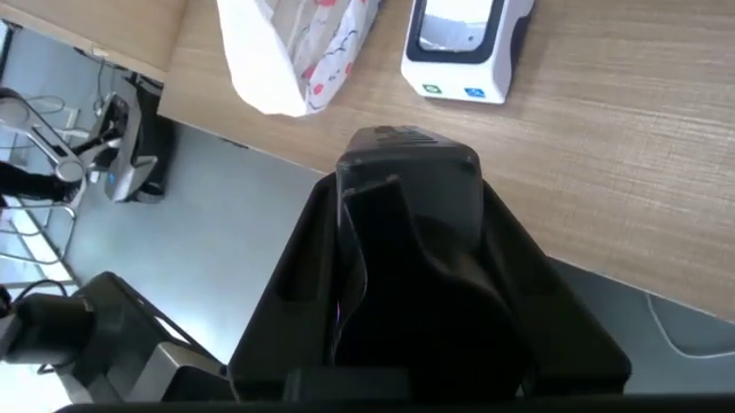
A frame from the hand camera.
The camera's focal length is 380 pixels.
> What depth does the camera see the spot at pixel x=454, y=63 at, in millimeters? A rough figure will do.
320 mm.
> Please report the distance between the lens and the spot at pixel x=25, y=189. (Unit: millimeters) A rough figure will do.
2258 mm.
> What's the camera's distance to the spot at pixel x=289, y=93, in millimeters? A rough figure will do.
432 mm.
